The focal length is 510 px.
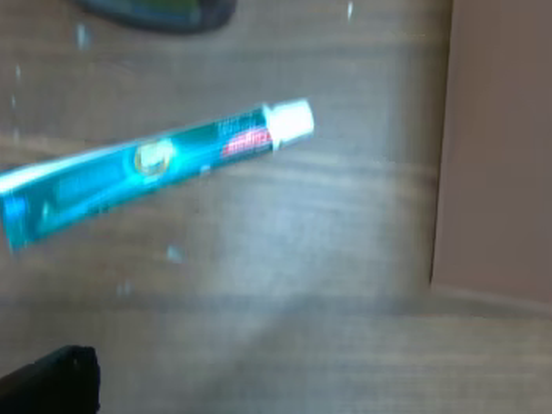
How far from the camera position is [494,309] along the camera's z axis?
10.75 inches

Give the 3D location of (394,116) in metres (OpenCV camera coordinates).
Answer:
(0.065, -0.050, 0.274)

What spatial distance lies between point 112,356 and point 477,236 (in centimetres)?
17.7

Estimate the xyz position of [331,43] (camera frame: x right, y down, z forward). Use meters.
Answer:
(0.030, -0.089, 0.273)

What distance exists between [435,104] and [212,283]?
0.155 metres

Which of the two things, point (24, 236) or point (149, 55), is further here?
point (149, 55)

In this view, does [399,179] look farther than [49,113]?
Yes

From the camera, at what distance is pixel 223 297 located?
0.255 metres

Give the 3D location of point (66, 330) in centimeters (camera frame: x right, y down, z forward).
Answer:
(-9.4, 5.6, 24.5)

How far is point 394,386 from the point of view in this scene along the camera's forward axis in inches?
10.35

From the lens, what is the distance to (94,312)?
0.812ft

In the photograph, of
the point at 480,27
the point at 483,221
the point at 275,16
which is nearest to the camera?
the point at 483,221

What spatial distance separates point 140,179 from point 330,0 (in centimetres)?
14.0

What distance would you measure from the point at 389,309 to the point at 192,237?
10.8 centimetres

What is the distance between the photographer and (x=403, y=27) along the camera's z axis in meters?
0.279

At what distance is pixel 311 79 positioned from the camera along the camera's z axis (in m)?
0.269

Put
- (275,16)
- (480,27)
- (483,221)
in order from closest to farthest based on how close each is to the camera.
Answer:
(483,221)
(480,27)
(275,16)

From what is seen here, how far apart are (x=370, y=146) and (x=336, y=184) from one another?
0.094 ft

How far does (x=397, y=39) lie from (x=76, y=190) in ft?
0.600

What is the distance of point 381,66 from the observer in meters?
0.275

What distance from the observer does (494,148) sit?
218 millimetres

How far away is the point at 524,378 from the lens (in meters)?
0.273
